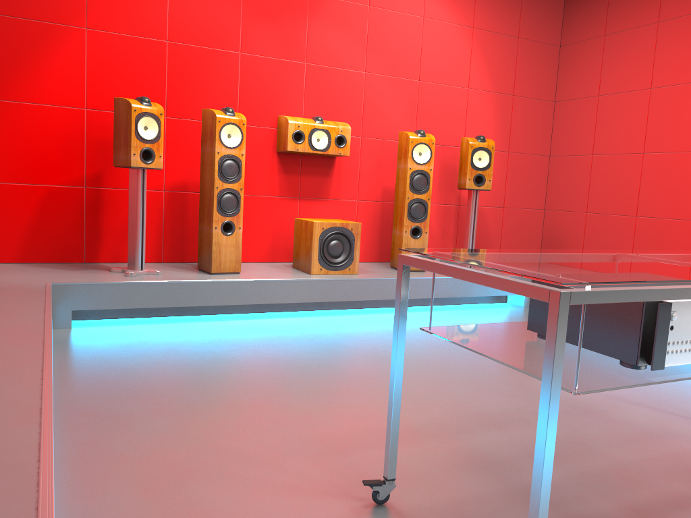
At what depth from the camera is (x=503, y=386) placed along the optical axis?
105 inches

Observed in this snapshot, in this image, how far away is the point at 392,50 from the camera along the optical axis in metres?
4.75

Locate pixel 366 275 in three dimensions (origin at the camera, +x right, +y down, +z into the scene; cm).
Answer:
(15, 11, 414)

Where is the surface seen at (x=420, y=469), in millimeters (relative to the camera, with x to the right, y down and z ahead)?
(228, 640, 1816)

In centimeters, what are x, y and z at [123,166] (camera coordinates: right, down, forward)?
(-130, -55, 352)

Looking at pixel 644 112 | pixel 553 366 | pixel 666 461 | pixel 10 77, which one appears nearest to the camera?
pixel 553 366

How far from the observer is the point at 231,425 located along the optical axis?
206 centimetres

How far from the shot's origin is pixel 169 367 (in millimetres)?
2660

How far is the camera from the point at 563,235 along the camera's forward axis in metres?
5.46

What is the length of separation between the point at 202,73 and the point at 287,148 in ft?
2.51

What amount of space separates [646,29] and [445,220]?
7.08 ft

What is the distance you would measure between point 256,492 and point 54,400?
1.01 m

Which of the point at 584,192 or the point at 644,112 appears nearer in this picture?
the point at 644,112

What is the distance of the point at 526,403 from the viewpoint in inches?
97.2

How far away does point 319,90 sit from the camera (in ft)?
14.8

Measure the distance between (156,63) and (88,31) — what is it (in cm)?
44

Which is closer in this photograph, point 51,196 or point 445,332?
point 445,332

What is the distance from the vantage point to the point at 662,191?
4.58 meters

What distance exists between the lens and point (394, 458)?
1584 millimetres

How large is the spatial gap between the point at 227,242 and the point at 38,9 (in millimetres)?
1819

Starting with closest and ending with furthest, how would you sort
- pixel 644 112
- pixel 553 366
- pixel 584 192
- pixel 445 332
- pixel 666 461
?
pixel 553 366
pixel 445 332
pixel 666 461
pixel 644 112
pixel 584 192

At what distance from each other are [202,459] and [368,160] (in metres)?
3.35

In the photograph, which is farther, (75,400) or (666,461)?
(75,400)
